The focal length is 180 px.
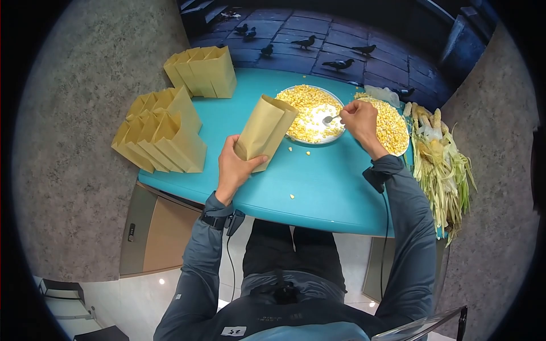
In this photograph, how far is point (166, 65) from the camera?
1.433 ft

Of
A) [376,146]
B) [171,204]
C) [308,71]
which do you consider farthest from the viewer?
[171,204]

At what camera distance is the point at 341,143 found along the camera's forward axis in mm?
510

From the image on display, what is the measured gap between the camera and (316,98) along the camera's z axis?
0.563 m

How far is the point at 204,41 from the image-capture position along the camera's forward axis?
0.526 meters

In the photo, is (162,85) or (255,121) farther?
(162,85)

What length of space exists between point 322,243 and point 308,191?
0.317 m

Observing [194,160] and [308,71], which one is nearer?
[194,160]

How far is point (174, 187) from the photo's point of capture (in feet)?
1.664

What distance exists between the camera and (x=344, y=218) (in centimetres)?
42.6

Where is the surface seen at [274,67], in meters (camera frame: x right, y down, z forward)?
(-0.017, -0.430, 0.633)

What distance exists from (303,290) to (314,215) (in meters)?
0.234

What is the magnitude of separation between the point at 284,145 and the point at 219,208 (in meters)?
0.263

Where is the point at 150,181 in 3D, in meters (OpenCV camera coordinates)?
(-0.448, 0.038, 0.493)

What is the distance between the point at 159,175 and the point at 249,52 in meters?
0.577

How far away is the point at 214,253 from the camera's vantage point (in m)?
0.377

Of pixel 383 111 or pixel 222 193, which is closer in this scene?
pixel 222 193

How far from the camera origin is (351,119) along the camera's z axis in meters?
0.380

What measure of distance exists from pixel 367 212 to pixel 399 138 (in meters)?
0.278

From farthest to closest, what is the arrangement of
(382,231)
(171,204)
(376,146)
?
(171,204)
(382,231)
(376,146)

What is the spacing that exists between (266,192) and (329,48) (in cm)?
54.6

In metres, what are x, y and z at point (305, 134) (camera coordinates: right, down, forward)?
(0.079, -0.108, 0.506)

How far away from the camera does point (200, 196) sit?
0.526 metres
